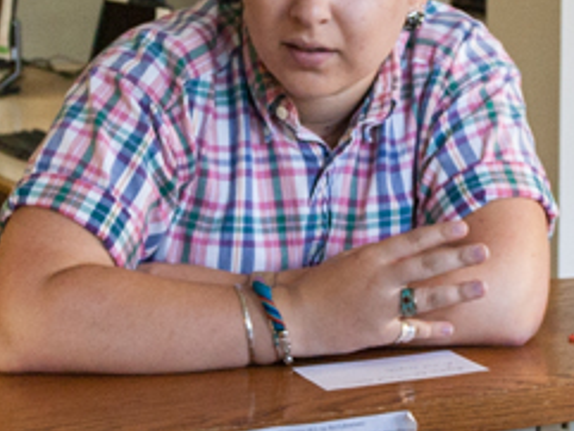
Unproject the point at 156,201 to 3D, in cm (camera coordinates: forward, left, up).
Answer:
(171, 13, 1)

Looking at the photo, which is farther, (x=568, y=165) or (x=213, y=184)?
(x=568, y=165)

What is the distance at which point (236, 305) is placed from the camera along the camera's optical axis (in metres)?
1.51

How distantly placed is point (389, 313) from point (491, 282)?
14 cm

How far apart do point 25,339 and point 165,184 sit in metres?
0.29

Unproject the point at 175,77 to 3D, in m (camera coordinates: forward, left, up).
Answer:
(1.73, 0.11, 0.14)

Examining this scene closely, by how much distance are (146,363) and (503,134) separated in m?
0.49

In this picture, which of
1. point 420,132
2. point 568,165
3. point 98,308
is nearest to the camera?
point 98,308

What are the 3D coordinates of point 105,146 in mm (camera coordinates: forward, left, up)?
(1651, 176, 67)

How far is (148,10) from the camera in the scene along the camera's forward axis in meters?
4.17

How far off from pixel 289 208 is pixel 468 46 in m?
0.27

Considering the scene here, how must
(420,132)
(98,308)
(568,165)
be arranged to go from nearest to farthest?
(98,308) < (420,132) < (568,165)

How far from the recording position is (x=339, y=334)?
151 cm

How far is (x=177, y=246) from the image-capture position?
5.74 ft

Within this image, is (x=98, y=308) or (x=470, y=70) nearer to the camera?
(x=98, y=308)

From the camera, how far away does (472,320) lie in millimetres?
1585

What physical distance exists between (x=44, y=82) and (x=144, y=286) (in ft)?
11.7

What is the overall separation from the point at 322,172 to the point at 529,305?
27cm

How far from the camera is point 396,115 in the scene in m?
1.76

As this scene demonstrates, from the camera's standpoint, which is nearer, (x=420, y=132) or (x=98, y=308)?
(x=98, y=308)

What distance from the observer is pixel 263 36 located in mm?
1695

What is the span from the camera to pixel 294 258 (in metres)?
1.75

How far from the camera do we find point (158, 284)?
4.98ft
